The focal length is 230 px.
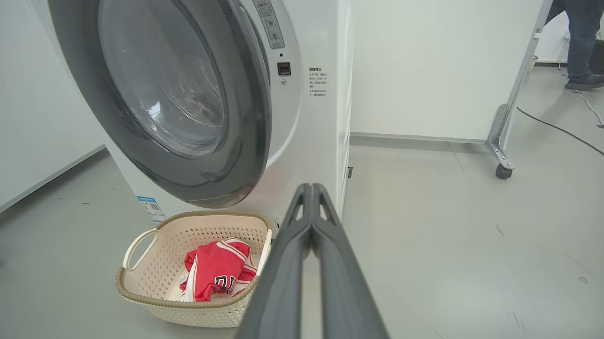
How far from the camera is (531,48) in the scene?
0.705m

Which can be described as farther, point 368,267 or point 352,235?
point 352,235

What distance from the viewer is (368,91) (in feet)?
3.033

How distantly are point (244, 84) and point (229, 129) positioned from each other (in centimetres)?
9.1

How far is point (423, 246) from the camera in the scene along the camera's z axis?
63.0 centimetres

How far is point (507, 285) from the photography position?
1.705 feet

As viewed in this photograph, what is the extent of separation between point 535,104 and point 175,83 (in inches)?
81.20

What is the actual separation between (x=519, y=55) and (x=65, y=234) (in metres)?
1.640

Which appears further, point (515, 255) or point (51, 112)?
point (51, 112)

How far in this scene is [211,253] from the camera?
0.525 meters

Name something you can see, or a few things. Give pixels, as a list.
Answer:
- cable [557,127]

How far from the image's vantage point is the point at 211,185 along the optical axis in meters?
0.430

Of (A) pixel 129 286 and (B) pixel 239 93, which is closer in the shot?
(B) pixel 239 93

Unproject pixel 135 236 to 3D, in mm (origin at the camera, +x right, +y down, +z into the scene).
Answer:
(-525, 163, 726)

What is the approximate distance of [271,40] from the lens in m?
0.367

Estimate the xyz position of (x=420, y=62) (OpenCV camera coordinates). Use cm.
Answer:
(42.9, -44.2, 81.7)

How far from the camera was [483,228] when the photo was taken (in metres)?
0.666

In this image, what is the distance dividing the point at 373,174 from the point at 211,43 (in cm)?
77.8
